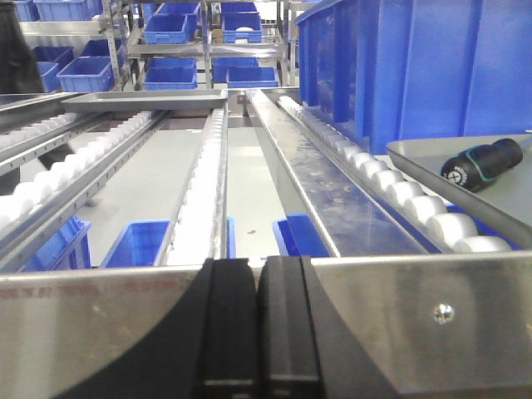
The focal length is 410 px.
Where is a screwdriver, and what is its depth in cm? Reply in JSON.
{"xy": [480, 164], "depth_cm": 28.7}
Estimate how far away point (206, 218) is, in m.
0.277
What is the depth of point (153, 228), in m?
1.282
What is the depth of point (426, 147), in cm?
40.7
